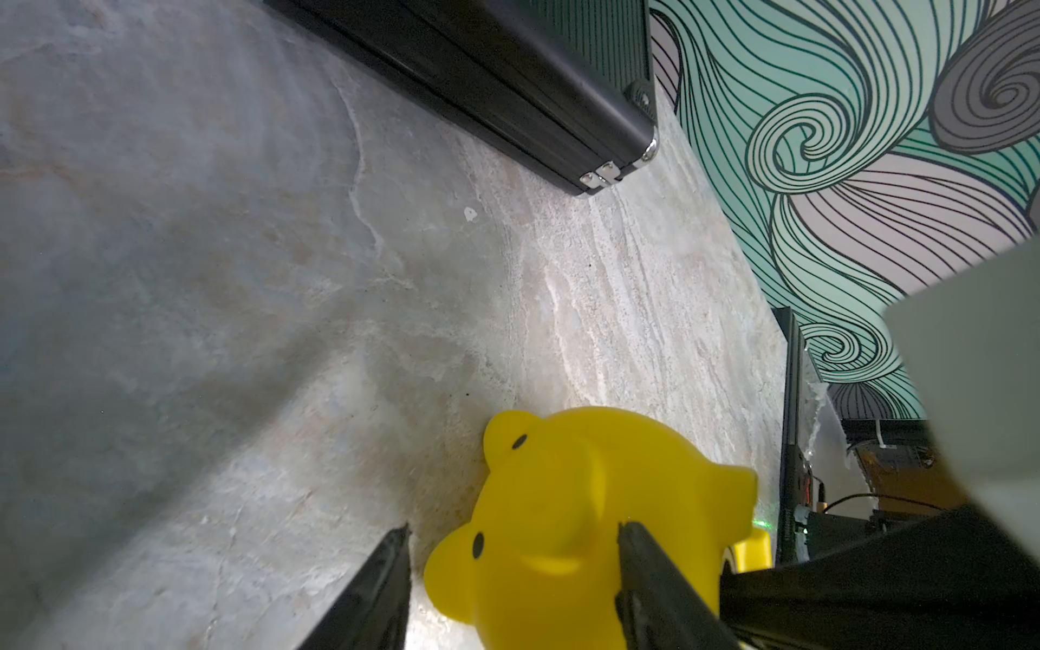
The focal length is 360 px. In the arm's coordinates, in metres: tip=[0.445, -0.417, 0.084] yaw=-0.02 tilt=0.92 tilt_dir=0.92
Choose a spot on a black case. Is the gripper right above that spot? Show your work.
Black case: at (521, 69)
Where the gripper would land: (404, 496)
Error right in the picture ~ 0.024 m
Error up in the picture ~ 0.177 m
Picture right, in the arm's axes = (cos(yaw), sin(yaw)) = (cos(-0.02), sin(-0.02)) = (1.000, -0.020)
Picture up, in the arm's axes = (-sin(yaw), cos(yaw)) = (0.020, 1.000)
Move = error right * picture right + error up * picture up = 0.024 * (1.000, -0.020) + 0.177 * (0.020, 1.000) = (0.028, 0.177) m
Goal = tip + move = (0.445, -0.417) + (0.028, 0.177) = (0.473, -0.240) m
Distance to move = sqrt(0.028**2 + 0.177**2) = 0.179 m
Lined up (within 0.02 m)? 0.179 >= 0.02, so no
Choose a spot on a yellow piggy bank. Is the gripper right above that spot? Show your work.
Yellow piggy bank: at (590, 470)
Where the gripper would land: (404, 496)
Error right in the picture ~ 0.030 m
Error up in the picture ~ 0.014 m
Picture right, in the arm's axes = (cos(yaw), sin(yaw)) = (cos(-0.02), sin(-0.02)) = (1.000, -0.020)
Picture up, in the arm's axes = (-sin(yaw), cos(yaw)) = (0.020, 1.000)
Move = error right * picture right + error up * picture up = 0.030 * (1.000, -0.020) + 0.014 * (0.020, 1.000) = (0.030, 0.013) m
Goal = tip + move = (0.445, -0.417) + (0.030, 0.013) = (0.475, -0.404) m
Distance to move = sqrt(0.030**2 + 0.013**2) = 0.033 m
Lined up (within 0.02 m)? 0.033 >= 0.02, so no
